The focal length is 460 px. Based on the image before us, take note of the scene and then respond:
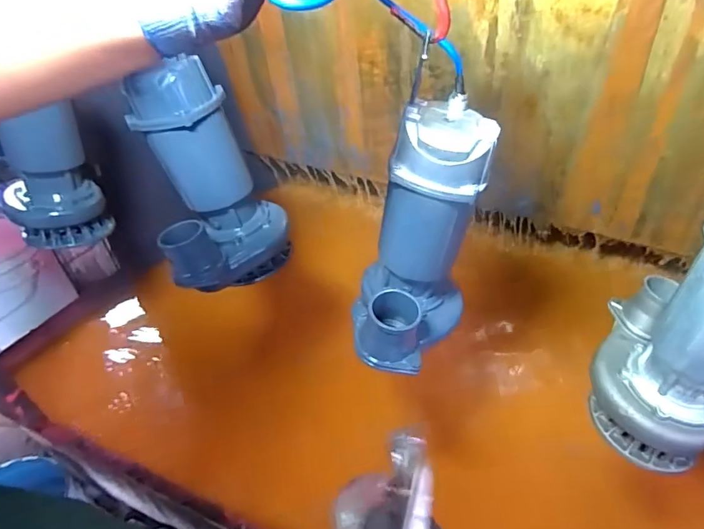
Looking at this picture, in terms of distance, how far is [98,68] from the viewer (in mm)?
382

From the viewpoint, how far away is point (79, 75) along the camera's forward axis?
0.381m

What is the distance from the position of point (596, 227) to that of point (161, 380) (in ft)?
4.447

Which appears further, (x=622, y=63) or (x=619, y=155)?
(x=619, y=155)

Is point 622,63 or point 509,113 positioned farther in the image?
point 509,113

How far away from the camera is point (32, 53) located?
36.7 cm

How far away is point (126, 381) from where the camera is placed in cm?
139.2

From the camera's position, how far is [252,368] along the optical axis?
167.9cm

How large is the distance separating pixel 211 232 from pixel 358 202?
1.133 metres

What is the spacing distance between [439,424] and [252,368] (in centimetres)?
74.9

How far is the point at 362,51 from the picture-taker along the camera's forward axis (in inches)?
52.07

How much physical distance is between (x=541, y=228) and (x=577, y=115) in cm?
41.7

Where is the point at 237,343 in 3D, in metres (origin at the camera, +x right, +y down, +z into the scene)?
(-0.394, 0.282, 1.715)

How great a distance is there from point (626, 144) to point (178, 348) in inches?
61.43

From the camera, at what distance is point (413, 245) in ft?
2.111

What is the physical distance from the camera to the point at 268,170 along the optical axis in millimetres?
1987

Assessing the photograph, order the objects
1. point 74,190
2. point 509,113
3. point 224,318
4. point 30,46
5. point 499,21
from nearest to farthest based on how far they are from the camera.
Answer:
point 30,46 < point 74,190 < point 499,21 < point 509,113 < point 224,318

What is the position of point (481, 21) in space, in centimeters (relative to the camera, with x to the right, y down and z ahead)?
(32.9, -61.0, 112.6)

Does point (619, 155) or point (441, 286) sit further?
point (619, 155)

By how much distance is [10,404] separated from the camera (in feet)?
3.836

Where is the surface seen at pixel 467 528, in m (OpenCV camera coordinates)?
(0.253, 0.570, 0.970)

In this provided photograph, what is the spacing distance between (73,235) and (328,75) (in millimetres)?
828

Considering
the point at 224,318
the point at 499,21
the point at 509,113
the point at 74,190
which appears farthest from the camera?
the point at 224,318
